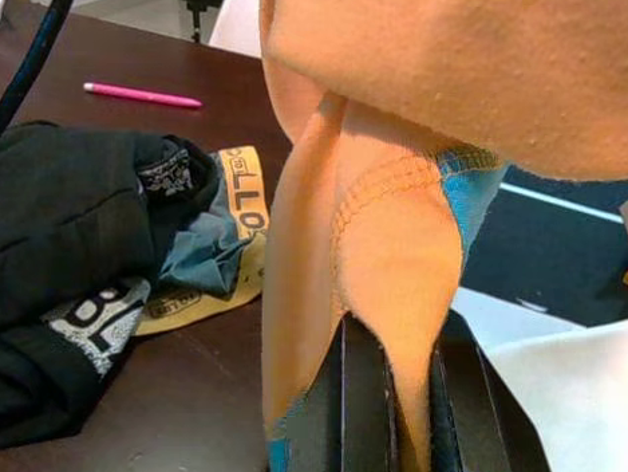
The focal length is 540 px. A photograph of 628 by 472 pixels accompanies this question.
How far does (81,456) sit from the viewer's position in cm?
28.7

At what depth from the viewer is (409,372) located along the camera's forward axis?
0.08 meters

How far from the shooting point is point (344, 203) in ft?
0.34

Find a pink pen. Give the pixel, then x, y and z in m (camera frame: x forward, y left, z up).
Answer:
(143, 95), at (0.641, 0.194, 0.160)

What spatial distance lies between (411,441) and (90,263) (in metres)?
0.32

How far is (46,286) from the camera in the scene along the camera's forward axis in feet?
1.12

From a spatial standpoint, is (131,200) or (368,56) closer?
(368,56)

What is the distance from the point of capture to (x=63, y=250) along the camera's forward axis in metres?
0.35

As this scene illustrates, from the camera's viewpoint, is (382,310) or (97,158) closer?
(382,310)

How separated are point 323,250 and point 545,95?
0.06 m

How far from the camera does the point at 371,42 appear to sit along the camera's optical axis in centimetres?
9.1

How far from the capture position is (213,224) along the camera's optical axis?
1.401 feet

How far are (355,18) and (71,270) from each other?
30.5cm

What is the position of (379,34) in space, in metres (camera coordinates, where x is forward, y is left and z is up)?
(0.089, -0.011, 0.033)

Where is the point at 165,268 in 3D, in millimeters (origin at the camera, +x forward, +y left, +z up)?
(379, 101, -22)

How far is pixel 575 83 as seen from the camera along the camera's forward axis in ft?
0.23

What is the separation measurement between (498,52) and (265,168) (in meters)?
0.48

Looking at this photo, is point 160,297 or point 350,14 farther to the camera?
point 160,297
